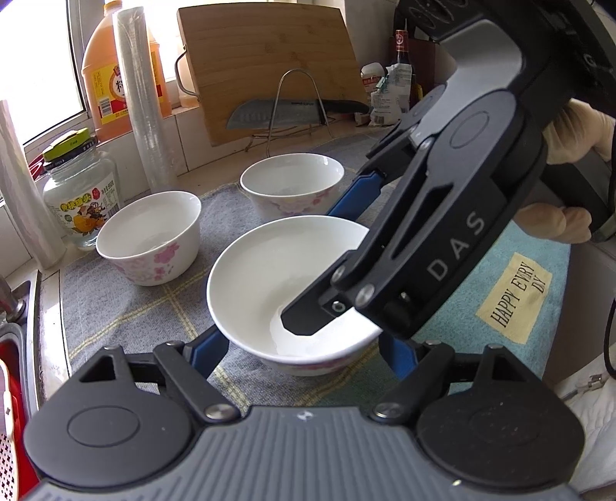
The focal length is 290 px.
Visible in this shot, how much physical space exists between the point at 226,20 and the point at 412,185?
46.3 centimetres

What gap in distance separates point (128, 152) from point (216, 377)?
1.275 feet

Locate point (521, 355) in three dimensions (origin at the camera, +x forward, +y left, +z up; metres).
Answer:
(0.168, -0.168, -0.075)

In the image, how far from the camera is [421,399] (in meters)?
0.063

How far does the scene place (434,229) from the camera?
0.061m

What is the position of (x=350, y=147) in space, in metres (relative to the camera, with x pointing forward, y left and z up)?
(0.488, -0.081, 0.200)

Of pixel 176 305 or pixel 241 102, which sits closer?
pixel 176 305

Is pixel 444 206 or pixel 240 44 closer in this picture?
pixel 444 206

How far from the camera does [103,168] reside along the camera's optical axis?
0.287 metres

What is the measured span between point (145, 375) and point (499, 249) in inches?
12.80

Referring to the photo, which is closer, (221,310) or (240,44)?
(221,310)

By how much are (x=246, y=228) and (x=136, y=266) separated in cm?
13.2

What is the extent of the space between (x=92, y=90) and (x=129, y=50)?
107 mm

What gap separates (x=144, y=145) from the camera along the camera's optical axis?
0.340 m

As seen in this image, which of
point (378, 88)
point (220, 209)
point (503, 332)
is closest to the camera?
point (503, 332)

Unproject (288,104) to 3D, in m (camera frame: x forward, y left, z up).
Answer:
(0.426, 0.028, 0.254)

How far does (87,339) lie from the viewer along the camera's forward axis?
0.650ft

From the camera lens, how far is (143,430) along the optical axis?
4.7 cm

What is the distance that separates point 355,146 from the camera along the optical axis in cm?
49.1

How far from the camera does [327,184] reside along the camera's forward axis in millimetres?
321

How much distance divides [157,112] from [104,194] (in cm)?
13.6

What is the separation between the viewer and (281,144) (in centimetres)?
51.4

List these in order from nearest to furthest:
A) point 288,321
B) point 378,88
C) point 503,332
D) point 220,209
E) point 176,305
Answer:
point 288,321 < point 503,332 < point 176,305 < point 220,209 < point 378,88
